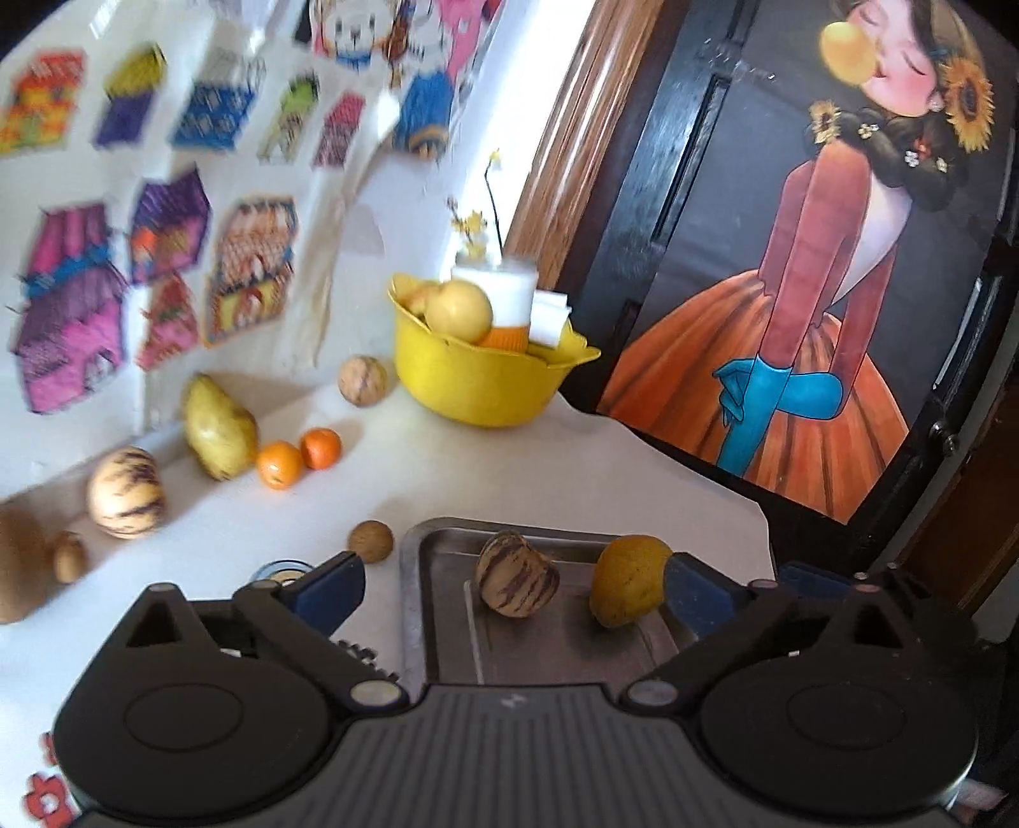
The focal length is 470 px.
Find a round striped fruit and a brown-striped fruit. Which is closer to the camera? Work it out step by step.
Round striped fruit: at (362, 381), depth ≈ 41.0 cm
Brown-striped fruit: at (517, 582), depth ≈ 25.6 cm
Depths: 25.6 < 41.0
Closer: brown-striped fruit
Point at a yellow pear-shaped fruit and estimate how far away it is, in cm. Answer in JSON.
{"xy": [221, 435], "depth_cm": 26.2}
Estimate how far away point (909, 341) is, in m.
0.61
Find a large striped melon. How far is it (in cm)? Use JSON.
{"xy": [128, 494], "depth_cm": 19.3}
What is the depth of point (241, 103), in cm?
18.5
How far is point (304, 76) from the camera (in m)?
0.21
